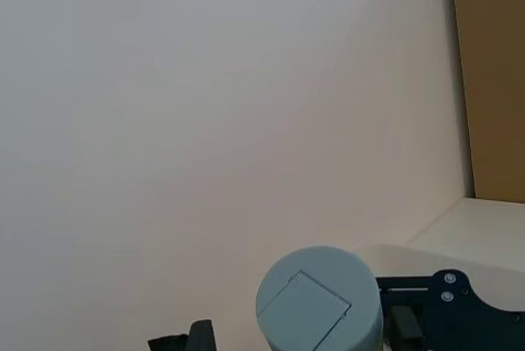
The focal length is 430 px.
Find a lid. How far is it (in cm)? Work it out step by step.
Location: (317, 307)
Endpoints: (256, 313), (381, 313)
Span in pixels = 381 - 256 = 125 px
Actual span ≈ 4.8 cm
Distance from the camera = focal length × actual span / span in pixels = 430 × 4.8 / 125 = 16.5 cm
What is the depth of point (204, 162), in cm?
49.8
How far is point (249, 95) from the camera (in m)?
0.532
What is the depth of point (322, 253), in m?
0.176
